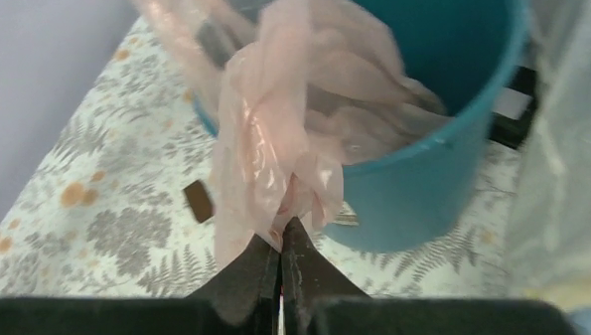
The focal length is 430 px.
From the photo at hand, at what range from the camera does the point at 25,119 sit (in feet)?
2.551

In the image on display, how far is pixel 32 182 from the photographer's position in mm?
751

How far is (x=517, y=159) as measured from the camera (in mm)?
507

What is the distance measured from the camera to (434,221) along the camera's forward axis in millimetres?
409

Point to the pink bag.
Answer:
(281, 125)

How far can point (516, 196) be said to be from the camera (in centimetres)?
41.6

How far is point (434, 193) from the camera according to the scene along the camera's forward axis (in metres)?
0.335

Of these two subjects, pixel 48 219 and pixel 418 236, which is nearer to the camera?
pixel 418 236

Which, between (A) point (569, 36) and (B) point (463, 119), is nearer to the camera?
(B) point (463, 119)

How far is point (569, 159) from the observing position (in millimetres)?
370

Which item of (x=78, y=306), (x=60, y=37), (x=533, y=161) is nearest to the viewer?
(x=78, y=306)

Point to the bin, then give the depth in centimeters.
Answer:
(446, 162), 29.2 centimeters

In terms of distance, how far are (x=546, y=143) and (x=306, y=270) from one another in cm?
37.2

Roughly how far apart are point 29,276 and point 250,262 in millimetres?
703

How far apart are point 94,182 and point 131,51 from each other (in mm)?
288

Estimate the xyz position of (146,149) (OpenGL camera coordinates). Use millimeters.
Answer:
(-245, 29, -699)

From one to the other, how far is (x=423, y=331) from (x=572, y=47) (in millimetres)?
408

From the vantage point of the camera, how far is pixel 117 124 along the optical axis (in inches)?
29.53

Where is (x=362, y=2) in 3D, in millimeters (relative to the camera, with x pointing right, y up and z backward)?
(64, 158, -415)
